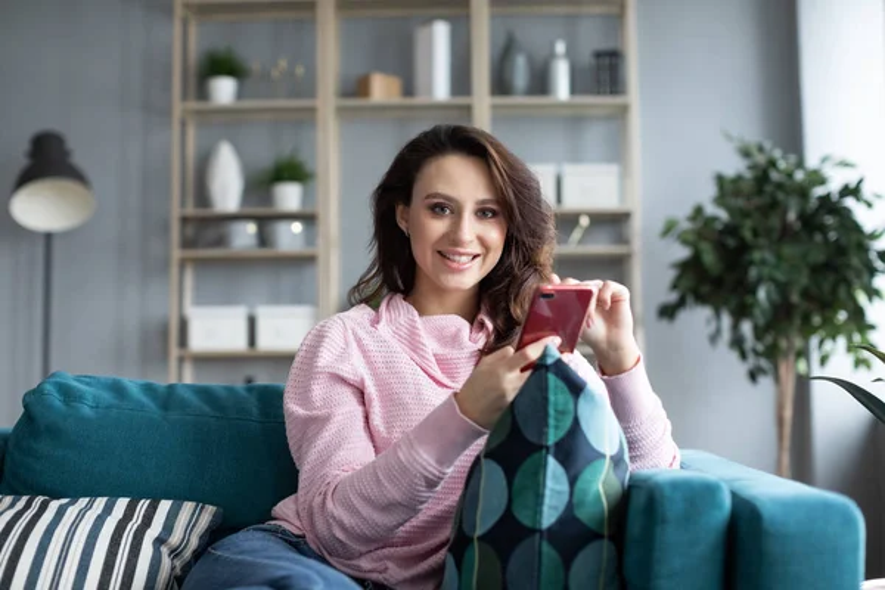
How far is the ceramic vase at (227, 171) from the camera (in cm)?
441.4
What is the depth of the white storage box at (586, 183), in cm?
425.8
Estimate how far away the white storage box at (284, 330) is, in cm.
430.1
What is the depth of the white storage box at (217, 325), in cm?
431.2
